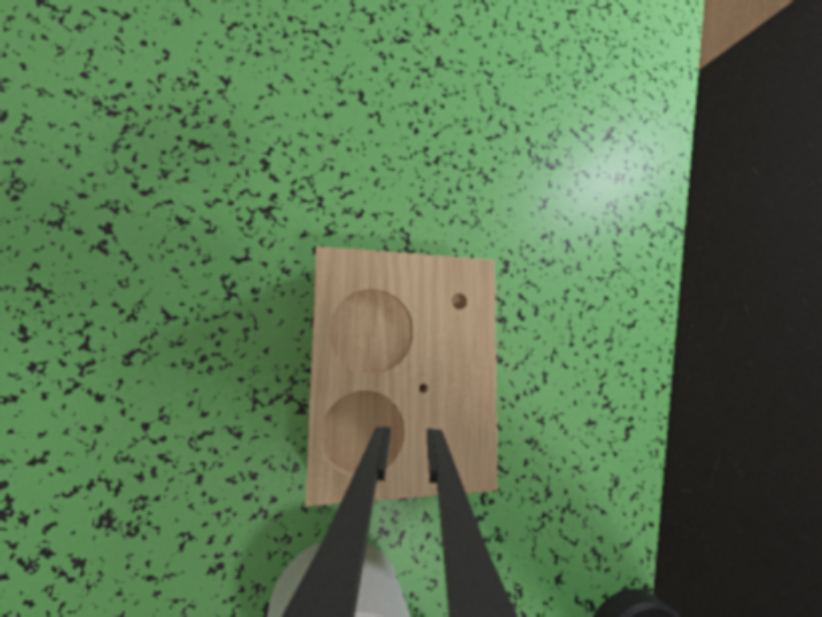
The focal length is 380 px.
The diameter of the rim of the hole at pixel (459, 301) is 1.1cm.
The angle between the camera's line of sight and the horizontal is 75 deg.
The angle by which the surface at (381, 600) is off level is 90 deg.
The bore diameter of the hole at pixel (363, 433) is 4.8cm.
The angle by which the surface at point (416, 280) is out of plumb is 90 deg.
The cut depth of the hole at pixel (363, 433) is 1.1cm.
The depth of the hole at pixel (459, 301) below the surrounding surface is 0.9cm.
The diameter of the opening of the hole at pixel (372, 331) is 5.0cm.
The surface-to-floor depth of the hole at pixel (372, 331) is 0.5cm.
